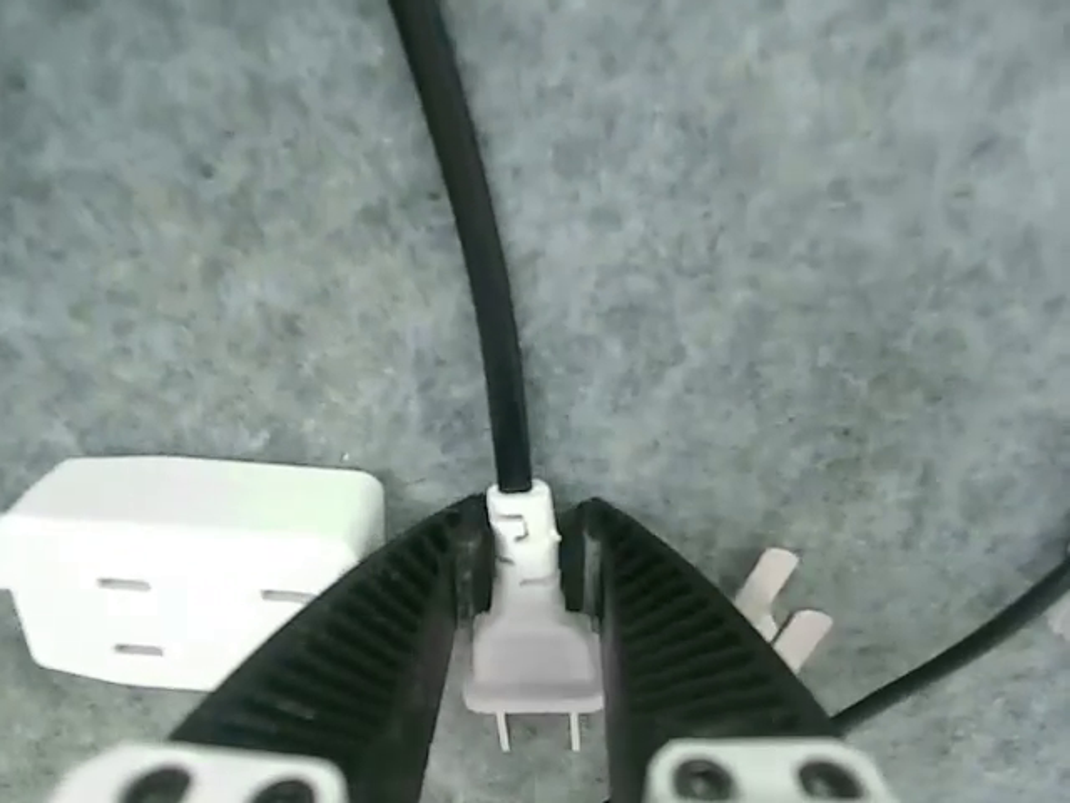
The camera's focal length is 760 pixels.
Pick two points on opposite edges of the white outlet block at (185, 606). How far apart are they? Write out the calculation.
True size ~ 4.1 cm
Opposite edges: (179, 688), (197, 459)
Apparent size = sqrt((197 - 179)**2 + (688 - 459)**2) = 230 px
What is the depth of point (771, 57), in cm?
10.4
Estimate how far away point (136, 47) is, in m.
0.102
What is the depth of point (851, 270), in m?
0.118
